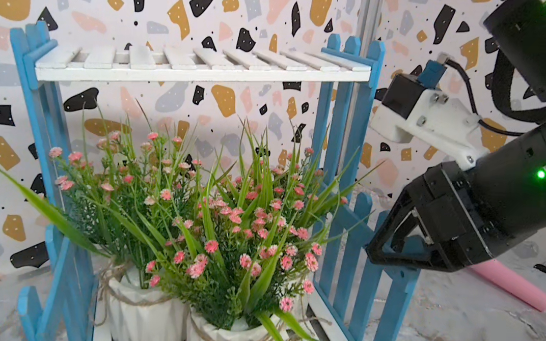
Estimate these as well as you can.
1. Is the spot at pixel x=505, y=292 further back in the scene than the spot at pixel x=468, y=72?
nope
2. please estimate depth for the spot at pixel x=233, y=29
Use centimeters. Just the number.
58.0
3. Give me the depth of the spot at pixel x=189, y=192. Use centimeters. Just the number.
29.1
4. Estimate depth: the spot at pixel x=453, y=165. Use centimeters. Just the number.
25.4
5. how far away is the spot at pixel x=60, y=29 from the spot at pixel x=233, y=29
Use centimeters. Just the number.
26.2
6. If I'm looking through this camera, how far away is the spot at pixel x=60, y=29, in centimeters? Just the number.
40.9
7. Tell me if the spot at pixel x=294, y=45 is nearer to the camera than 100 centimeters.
yep
